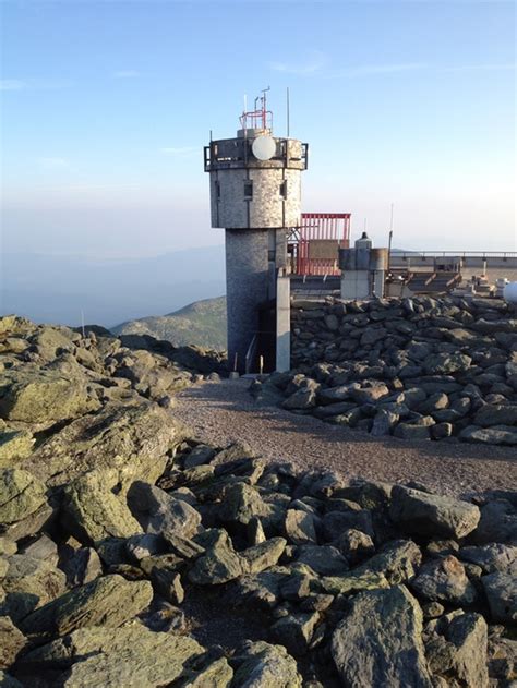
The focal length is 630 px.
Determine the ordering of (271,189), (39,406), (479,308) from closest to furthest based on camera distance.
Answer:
(39,406) → (479,308) → (271,189)

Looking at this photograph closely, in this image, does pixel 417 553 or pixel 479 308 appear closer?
pixel 417 553

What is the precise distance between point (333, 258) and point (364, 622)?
2860 cm

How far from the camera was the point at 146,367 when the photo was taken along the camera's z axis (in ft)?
82.7

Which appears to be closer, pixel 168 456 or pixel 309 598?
pixel 309 598

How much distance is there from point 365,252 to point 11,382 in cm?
1793

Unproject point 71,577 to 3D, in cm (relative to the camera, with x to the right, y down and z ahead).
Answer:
(-297, 370, 1006)

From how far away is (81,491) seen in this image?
11.8 meters

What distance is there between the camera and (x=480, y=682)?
8422 mm

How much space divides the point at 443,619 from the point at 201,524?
196 inches

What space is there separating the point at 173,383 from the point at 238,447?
786 centimetres

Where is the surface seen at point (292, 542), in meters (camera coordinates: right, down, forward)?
(0.64, 3.72, 11.90)

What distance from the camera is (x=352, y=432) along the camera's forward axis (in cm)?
1820

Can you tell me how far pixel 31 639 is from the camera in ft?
27.0

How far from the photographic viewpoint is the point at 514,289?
23891 millimetres

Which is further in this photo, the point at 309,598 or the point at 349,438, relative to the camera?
the point at 349,438

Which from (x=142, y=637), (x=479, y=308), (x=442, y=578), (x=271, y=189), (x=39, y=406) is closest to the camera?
(x=142, y=637)

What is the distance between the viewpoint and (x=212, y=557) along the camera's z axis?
10.1 m

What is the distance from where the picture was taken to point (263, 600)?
9.41m

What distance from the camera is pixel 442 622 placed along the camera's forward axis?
930 cm

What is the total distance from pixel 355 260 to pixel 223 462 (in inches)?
620

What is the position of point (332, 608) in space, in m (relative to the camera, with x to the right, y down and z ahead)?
(1.07, 3.85, 9.21)

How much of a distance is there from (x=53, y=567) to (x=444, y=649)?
19.6ft
